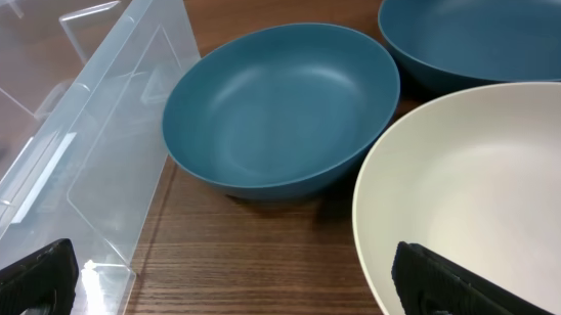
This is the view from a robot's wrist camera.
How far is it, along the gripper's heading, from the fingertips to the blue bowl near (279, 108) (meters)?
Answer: Approximately 0.243 m.
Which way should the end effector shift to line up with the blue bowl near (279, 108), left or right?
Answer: Right.
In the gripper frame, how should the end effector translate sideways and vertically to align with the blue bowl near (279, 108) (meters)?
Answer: Right: 0.035 m and down: 0.044 m.
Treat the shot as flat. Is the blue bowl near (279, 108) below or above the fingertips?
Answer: Above.
